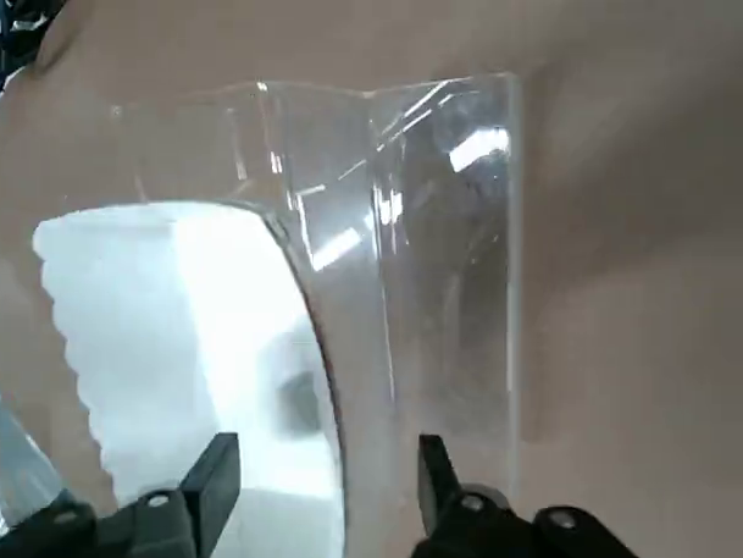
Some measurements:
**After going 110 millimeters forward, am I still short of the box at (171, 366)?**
nope

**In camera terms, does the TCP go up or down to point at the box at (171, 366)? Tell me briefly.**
Should be up.

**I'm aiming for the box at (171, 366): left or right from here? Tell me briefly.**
Should be left.

